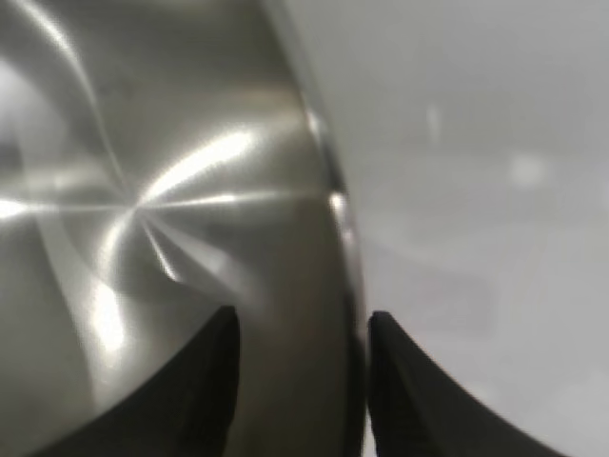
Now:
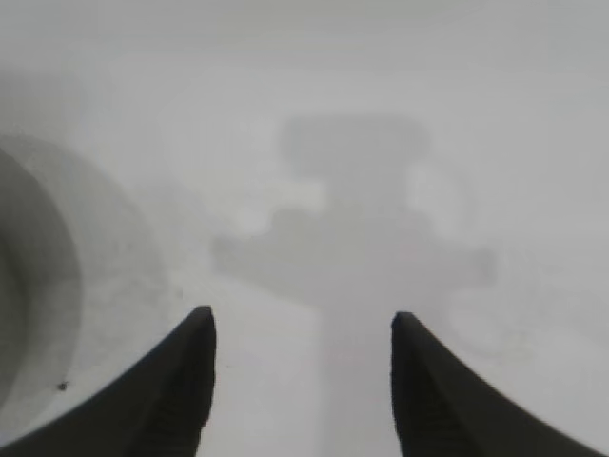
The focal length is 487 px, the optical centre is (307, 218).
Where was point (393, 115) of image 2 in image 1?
out of view
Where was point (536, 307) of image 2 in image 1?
out of view
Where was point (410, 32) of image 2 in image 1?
out of view
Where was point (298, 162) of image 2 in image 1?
[451, 121]
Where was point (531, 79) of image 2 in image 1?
out of view
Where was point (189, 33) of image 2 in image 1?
out of view
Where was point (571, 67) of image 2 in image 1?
out of view
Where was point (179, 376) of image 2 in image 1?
on the gripper
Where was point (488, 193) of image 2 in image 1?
out of view
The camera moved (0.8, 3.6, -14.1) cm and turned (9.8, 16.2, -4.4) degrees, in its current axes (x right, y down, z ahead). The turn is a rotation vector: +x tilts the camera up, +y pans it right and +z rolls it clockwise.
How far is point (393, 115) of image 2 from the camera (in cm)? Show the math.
Match in image 1: out of view, so can't triangulate
Depth: about 32.0 cm
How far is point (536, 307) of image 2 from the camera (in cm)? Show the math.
Match in image 1: out of view, so can't triangulate
Depth: about 31.4 cm
